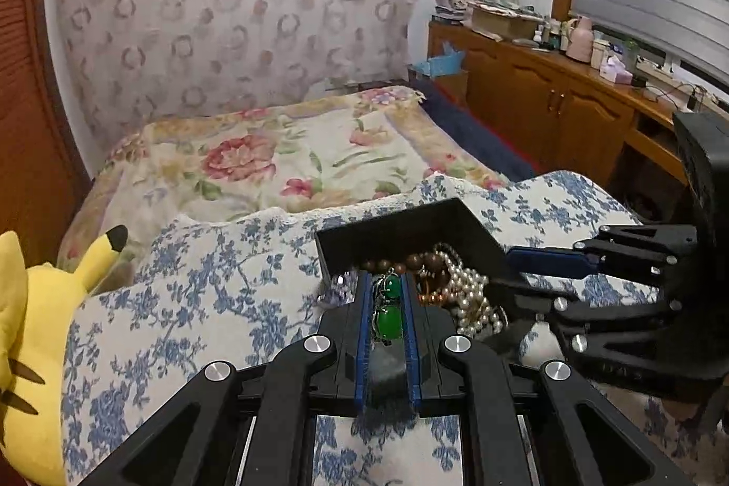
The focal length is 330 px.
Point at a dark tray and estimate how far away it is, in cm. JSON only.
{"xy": [394, 235], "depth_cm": 26.9}
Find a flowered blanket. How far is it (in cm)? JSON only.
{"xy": [230, 292], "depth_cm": 25.7}
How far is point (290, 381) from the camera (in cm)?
6.4
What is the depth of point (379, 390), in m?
0.167
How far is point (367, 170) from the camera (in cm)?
91.2
